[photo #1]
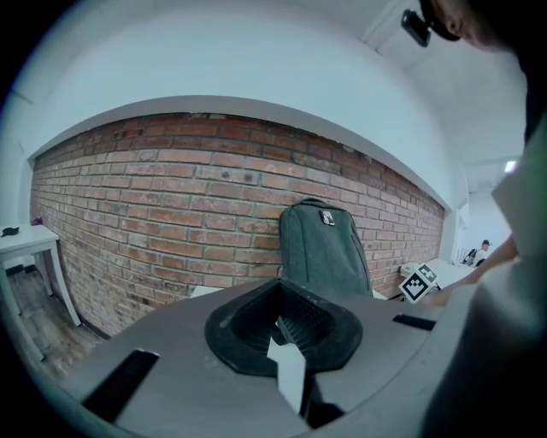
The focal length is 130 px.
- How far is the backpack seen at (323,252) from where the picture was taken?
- Roughly 31.0 cm.
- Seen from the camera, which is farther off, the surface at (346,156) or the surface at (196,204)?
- Probably the surface at (346,156).
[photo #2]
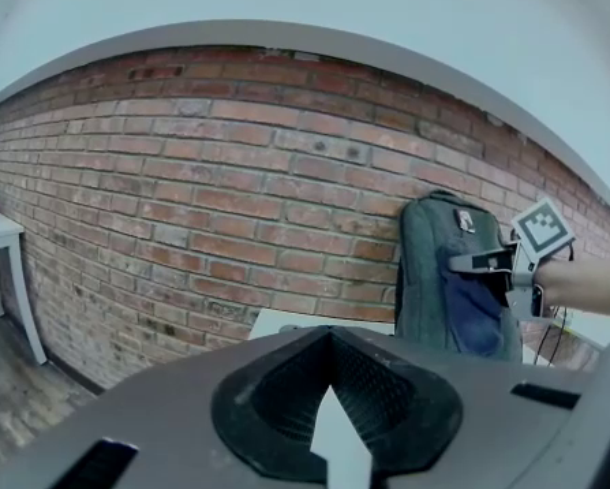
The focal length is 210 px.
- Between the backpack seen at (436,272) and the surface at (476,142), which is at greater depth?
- Farther: the surface at (476,142)
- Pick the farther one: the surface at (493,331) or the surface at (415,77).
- The surface at (415,77) is deeper.
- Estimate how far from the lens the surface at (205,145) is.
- Around 46.9 cm.
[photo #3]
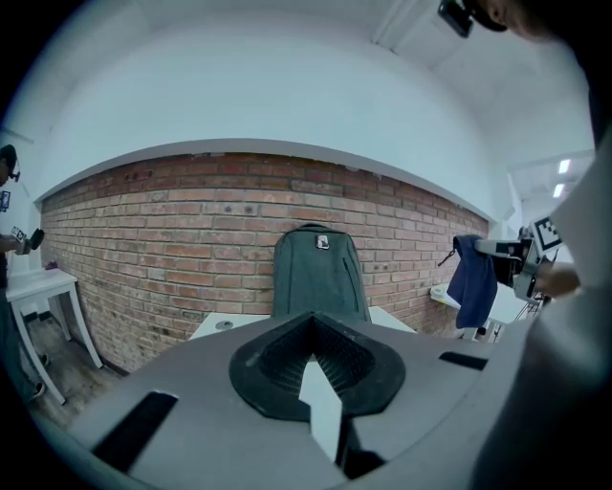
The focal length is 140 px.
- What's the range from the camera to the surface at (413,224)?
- Maybe 71.2 cm.
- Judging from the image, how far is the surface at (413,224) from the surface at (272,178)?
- Somewhere around 78.7 cm.
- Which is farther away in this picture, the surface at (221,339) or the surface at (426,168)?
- The surface at (426,168), I'd say.
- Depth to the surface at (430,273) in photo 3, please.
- Roughly 75.8 cm.
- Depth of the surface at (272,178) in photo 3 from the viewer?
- 55.6 cm from the camera.
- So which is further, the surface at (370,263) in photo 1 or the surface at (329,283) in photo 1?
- The surface at (370,263) in photo 1 is the farther one.
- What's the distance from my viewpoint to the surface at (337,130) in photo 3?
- About 45.1 cm.
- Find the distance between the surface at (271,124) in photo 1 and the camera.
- Depth: 46.2 cm.
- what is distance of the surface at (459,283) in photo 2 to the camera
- Looks like 27.9 cm.
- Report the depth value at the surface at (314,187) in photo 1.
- The depth is 51.4 cm.
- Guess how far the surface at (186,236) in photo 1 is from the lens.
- I'd estimate 41.8 cm.
